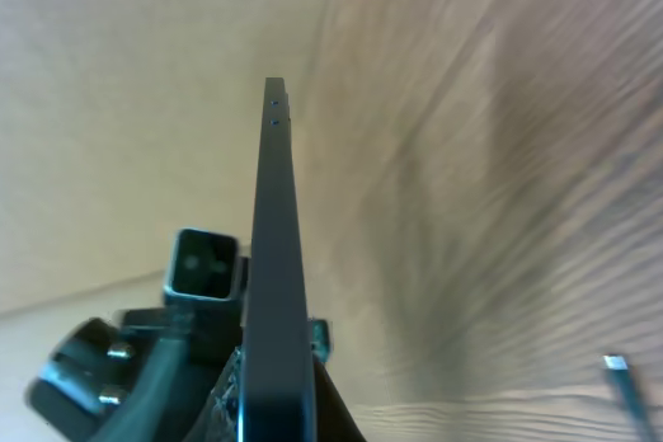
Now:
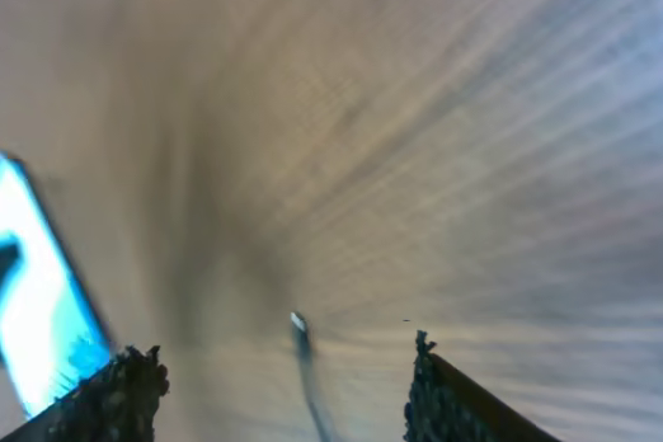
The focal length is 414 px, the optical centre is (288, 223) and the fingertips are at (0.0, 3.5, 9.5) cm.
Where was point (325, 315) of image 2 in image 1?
[662, 350]
